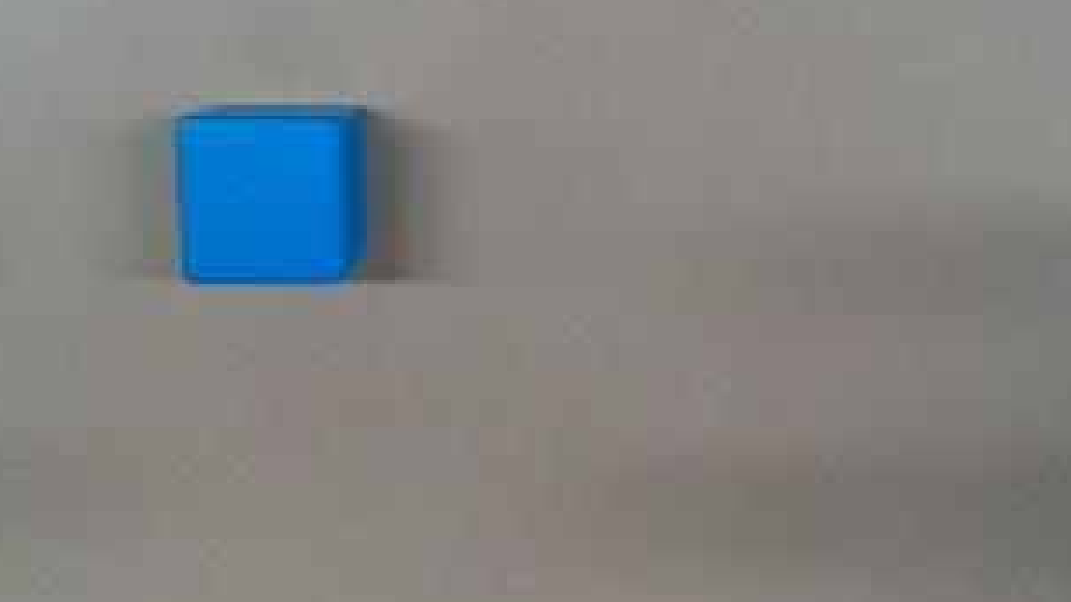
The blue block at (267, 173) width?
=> ~0.054 m
